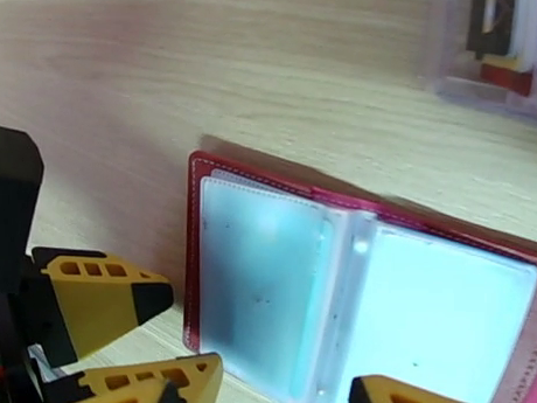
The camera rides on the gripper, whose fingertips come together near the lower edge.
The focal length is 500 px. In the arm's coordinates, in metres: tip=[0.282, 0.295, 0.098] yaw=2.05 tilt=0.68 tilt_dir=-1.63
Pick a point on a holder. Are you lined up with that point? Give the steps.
Holder: pixel (364, 303)
Going straight down, the gripper lands at: (406, 269)
Error right in the picture ~ -0.015 m
Error up in the picture ~ -0.015 m
Picture right, in the arm's axes = (cos(yaw), sin(yaw)) = (cos(2.05), sin(2.05)) = (-0.461, 0.887)
Picture up, in the arm's axes = (-sin(yaw), cos(yaw)) = (-0.887, -0.461)
Move = error right * picture right + error up * picture up = -0.015 * (-0.461, 0.887) + (-0.015) * (-0.887, -0.461) = (0.020, -0.006) m
Goal = tip + move = (0.282, 0.295) + (0.020, -0.006) = (0.302, 0.289) m
Distance to move = sqrt(0.020**2 + (-0.006)**2) = 0.021 m
Lined up (within 0.02 m)? 0.021 >= 0.02, so no
